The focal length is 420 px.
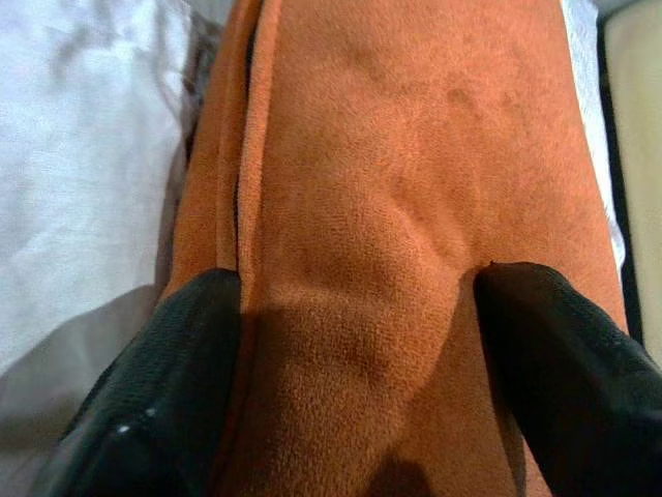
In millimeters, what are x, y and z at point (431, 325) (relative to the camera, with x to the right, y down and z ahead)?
(20, 15, 84)

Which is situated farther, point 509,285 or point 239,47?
point 239,47

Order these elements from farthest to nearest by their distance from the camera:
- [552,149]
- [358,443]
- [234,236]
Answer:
[552,149] → [234,236] → [358,443]

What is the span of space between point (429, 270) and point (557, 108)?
8.3 centimetres

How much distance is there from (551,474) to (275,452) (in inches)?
1.90

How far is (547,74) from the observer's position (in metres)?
0.14

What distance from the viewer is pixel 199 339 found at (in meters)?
0.07

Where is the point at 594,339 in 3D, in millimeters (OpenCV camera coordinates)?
(41, 14, 66)

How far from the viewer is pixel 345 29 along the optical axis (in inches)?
4.41

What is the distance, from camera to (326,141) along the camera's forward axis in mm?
100

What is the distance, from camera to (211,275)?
92 millimetres

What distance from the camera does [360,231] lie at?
0.09 metres

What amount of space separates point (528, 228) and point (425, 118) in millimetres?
41

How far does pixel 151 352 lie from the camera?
0.07m

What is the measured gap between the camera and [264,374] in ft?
0.27

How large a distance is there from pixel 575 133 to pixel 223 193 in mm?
112

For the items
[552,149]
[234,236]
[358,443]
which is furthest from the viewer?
[552,149]

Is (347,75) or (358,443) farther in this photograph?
(347,75)

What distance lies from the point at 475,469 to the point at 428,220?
5.3cm

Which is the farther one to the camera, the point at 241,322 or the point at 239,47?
the point at 239,47

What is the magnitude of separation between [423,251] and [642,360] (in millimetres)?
43

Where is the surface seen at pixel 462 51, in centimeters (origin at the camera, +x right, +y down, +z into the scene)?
(3.7, -5.7, 11.9)

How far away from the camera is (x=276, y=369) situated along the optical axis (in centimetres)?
8.2
